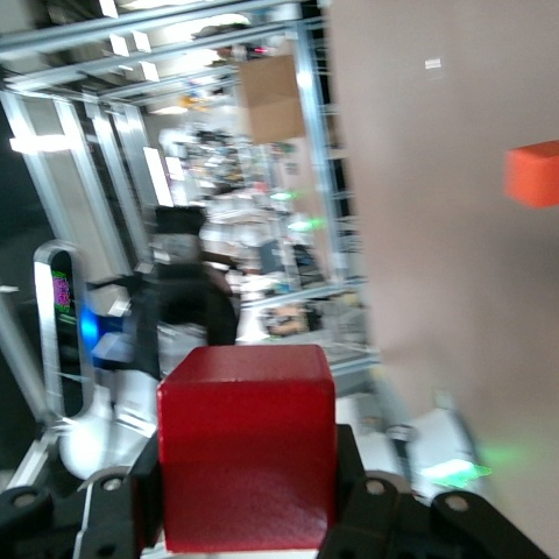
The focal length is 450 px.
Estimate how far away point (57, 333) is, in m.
0.282
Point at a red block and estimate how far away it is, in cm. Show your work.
Position in the image: (247, 431)
Edge pixels: (160, 451), (336, 446)
Size in pixels = √((336 − 160)² + (451 − 446)²) = 176 px
Real size ≈ 5.1 cm
Depth = focal length × real size / size in pixels = 450 × 5.1 / 176 = 13.0 cm
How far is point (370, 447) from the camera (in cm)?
89.6
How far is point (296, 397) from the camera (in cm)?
12.7
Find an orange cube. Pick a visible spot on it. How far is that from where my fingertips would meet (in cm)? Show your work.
Where the fingertips would meet: at (258, 445), depth ≈ 16.4 cm
Orange cube: at (550, 174), depth ≈ 41.7 cm
Forward = object depth − fingertip depth = 41.7 − 16.4 = 25.3 cm
Right of the fingertips ≈ 25.5 cm
Down from the fingertips ≈ -16.0 cm
Straight-line distance = √(forward² + right² + down²) = √(25.3² + 25.5² + (-16.0)²) = 39.3 cm
